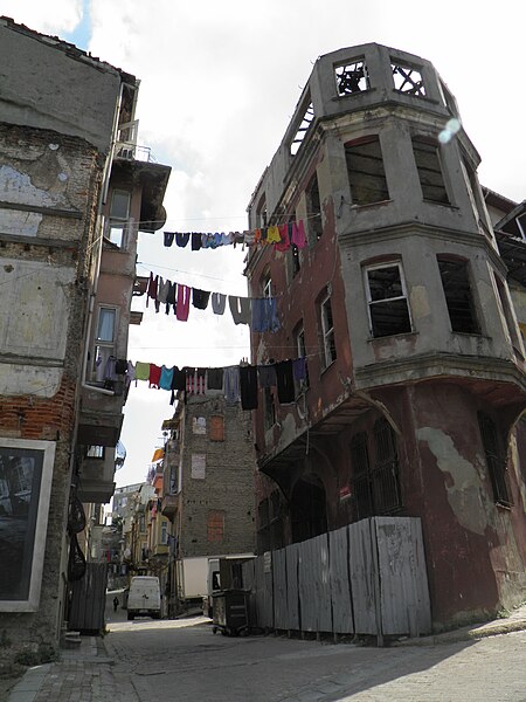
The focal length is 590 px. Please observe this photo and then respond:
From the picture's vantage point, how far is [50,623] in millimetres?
9273

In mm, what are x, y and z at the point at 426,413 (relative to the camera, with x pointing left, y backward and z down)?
(-3663, -13141, 1405)

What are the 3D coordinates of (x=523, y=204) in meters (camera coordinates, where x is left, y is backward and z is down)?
(-9.77, -21.98, -5.51)

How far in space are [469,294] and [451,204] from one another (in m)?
2.63

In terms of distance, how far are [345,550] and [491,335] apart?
6.24m

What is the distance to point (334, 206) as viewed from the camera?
16.1 meters

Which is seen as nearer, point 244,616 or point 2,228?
point 2,228

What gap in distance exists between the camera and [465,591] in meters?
11.6

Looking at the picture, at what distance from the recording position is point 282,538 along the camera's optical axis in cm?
2019

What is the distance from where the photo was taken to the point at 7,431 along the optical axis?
10.4 meters

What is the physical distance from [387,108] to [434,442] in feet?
32.0

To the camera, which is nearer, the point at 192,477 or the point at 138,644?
the point at 138,644

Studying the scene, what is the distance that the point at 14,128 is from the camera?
13141mm

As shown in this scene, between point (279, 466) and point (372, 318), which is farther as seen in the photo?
point (279, 466)

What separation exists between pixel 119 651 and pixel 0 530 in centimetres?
607

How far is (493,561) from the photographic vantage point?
1228 cm

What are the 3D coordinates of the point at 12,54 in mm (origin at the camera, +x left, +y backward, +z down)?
(6201, -14469, -7328)

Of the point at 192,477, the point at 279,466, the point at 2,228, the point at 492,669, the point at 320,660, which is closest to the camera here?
the point at 492,669

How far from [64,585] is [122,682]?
18.8ft

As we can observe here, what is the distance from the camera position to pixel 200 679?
352 inches

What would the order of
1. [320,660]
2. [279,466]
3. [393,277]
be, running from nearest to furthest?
1. [320,660]
2. [393,277]
3. [279,466]

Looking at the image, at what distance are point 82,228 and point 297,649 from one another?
9.79m

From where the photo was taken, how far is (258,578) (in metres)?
18.2
